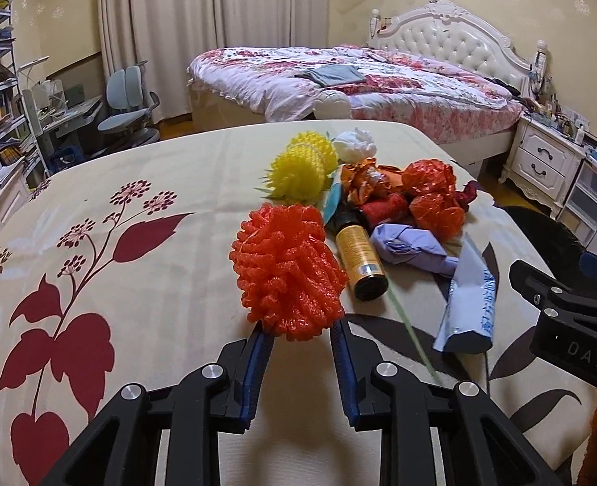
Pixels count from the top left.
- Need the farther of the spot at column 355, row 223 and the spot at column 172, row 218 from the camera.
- The spot at column 172, row 218, by depth.
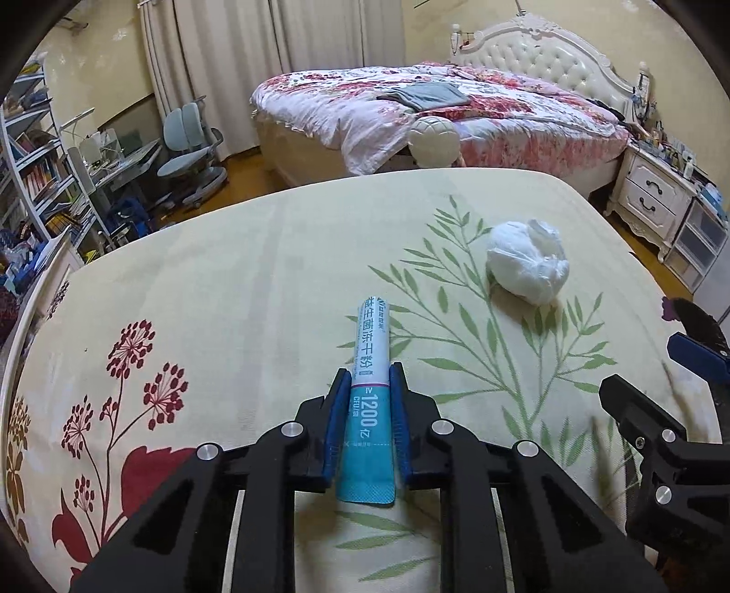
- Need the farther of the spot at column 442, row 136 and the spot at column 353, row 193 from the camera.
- The spot at column 442, row 136, by depth.
